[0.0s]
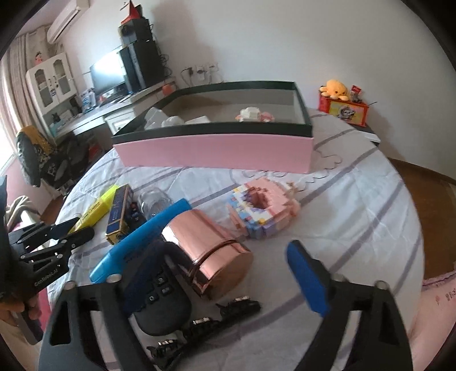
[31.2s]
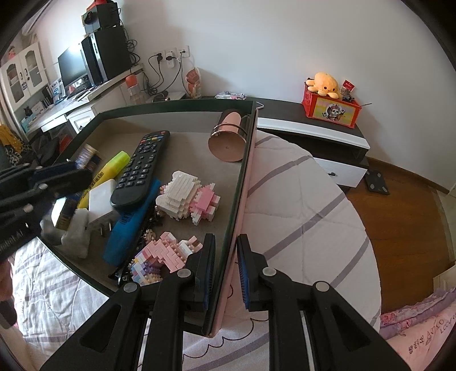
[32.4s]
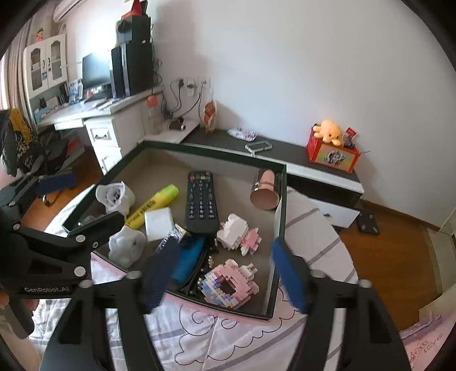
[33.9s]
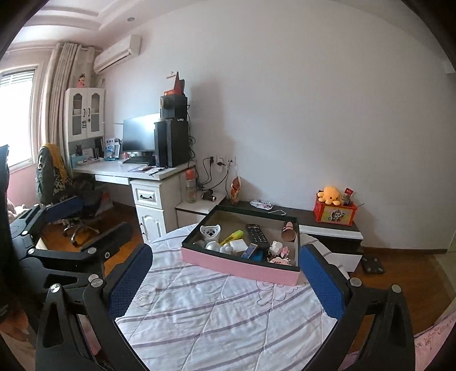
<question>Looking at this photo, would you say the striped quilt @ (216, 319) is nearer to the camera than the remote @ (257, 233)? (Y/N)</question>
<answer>Y.</answer>
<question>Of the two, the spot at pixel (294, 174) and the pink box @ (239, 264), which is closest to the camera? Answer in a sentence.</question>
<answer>The pink box @ (239, 264) is closer.</answer>
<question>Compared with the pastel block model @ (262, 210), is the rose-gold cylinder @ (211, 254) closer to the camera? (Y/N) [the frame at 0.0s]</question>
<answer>Y.</answer>
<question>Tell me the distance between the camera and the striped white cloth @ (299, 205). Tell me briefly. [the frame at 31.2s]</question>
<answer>Somewhere near 6.5 inches.</answer>
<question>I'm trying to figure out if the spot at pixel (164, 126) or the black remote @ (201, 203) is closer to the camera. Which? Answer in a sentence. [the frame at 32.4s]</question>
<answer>The black remote @ (201, 203) is closer.</answer>
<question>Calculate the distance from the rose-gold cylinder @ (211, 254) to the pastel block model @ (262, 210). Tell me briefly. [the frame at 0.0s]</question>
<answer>About 2.2 inches, straight-line.</answer>
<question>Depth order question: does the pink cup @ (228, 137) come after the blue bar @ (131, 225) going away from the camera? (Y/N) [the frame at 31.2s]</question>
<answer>Y.</answer>
